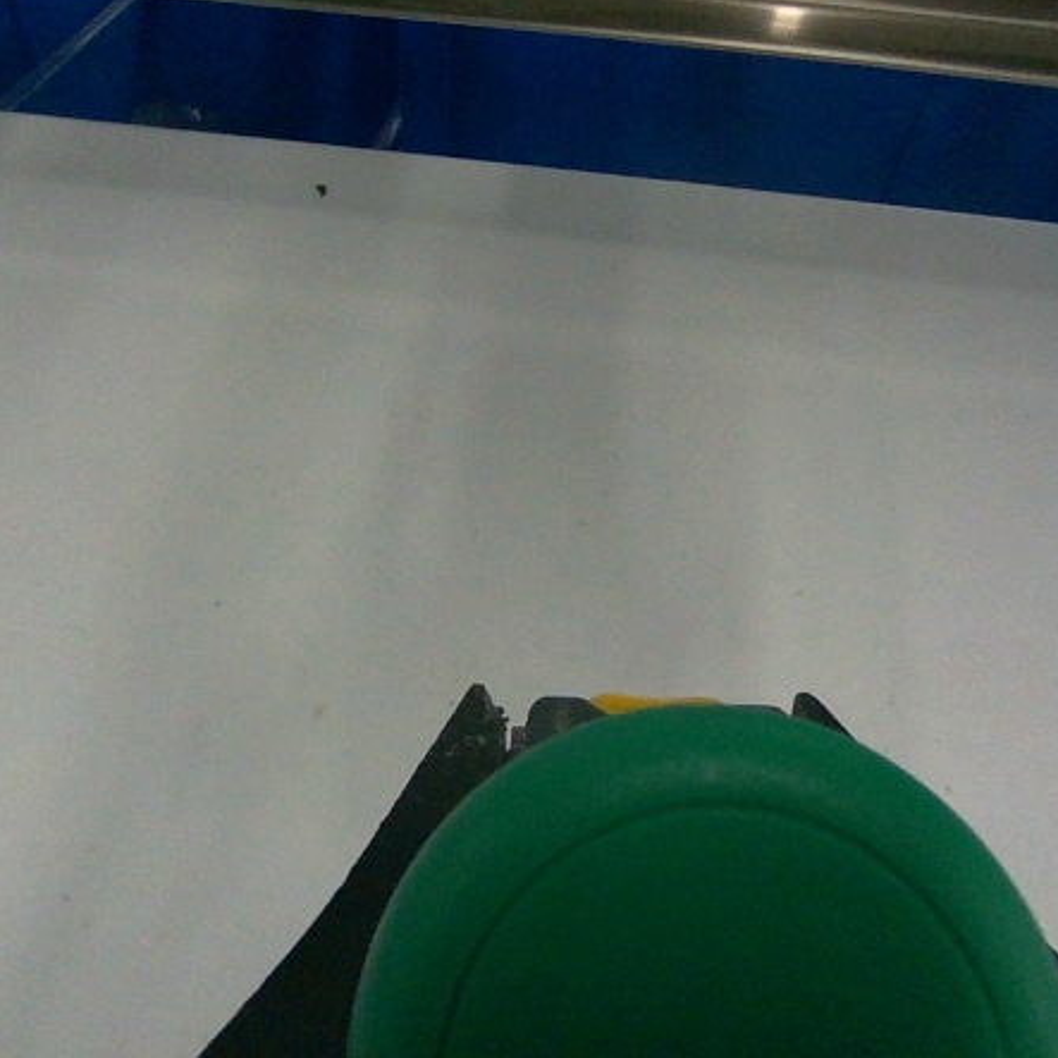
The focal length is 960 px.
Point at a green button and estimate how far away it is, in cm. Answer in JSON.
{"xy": [715, 903], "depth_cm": 6.1}
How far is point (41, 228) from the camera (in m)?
0.343
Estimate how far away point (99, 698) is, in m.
0.249
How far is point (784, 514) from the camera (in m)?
0.283
